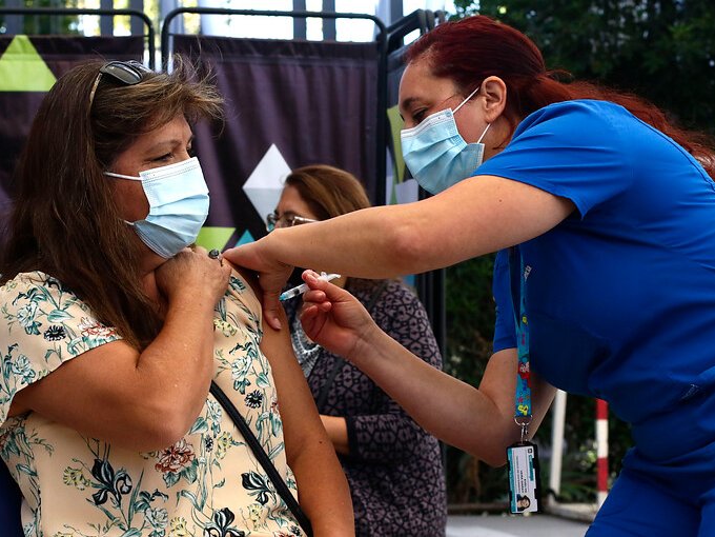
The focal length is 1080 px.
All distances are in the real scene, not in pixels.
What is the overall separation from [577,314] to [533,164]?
0.81ft

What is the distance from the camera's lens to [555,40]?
614 centimetres

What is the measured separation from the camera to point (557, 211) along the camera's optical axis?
160cm

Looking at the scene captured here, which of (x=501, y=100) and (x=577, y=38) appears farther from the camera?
(x=577, y=38)

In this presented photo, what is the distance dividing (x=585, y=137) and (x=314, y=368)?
1.53m

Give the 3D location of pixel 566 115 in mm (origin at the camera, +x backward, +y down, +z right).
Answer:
(-1660, -235, 321)

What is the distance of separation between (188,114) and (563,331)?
82 cm

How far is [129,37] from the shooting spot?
411cm

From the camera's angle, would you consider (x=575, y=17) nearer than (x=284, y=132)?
No

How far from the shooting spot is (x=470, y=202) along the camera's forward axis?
5.17 feet

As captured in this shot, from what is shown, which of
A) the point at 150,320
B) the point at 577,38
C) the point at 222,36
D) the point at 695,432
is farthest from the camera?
the point at 577,38

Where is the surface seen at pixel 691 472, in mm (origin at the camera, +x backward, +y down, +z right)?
(-1622, 305, 501)

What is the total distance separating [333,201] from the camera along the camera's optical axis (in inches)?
127

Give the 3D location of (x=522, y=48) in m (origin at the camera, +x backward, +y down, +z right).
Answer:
(-1.95, -0.40, 0.30)

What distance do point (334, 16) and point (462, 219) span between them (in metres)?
2.73

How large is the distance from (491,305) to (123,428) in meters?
4.58

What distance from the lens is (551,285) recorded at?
1704mm

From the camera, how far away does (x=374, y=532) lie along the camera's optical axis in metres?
2.75

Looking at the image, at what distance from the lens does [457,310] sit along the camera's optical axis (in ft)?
19.8

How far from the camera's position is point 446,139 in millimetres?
1997

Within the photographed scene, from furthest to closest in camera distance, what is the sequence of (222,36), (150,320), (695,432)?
1. (222,36)
2. (150,320)
3. (695,432)

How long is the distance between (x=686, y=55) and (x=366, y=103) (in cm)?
250

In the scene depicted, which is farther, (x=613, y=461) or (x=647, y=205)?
(x=613, y=461)
